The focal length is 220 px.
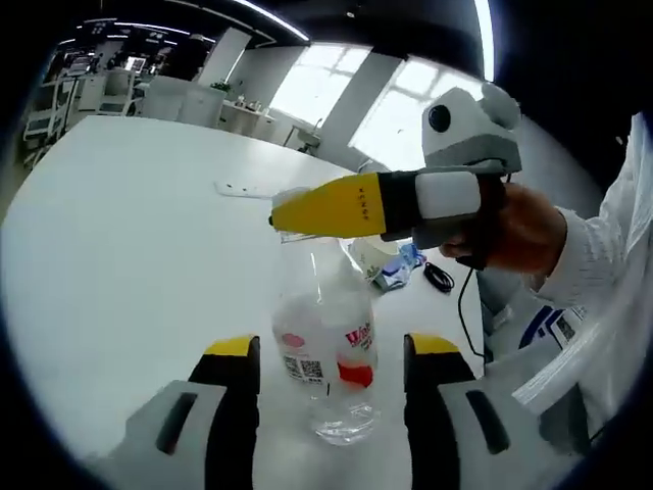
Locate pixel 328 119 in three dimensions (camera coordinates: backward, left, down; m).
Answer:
(-3.010, 0.070, -1.930)

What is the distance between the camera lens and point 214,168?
416mm

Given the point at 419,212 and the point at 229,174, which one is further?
the point at 229,174

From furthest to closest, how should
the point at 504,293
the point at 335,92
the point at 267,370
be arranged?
the point at 335,92, the point at 504,293, the point at 267,370

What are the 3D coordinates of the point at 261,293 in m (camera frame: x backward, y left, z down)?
(-0.225, 0.079, 0.057)

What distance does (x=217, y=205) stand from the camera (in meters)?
0.31

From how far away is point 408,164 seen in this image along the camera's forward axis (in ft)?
7.99

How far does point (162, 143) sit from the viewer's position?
38.4 cm

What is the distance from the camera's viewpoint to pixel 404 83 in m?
2.28

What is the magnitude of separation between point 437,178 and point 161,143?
0.62 m

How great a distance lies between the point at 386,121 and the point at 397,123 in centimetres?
16.7

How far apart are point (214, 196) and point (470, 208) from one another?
1.218 ft

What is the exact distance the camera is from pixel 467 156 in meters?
0.12

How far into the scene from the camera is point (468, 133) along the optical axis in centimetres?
10.8

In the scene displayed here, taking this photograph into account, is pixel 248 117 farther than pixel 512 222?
Yes

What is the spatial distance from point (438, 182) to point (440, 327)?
0.37m

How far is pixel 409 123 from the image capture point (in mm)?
2348

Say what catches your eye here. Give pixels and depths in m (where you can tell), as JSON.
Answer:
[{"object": "white paper cup", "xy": [368, 261], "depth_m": 0.292}, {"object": "clear plastic water bottle", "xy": [325, 360]}, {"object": "white power strip", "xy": [245, 190], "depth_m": 0.406}, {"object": "black cable", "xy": [445, 276]}, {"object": "white table", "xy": [121, 235]}]
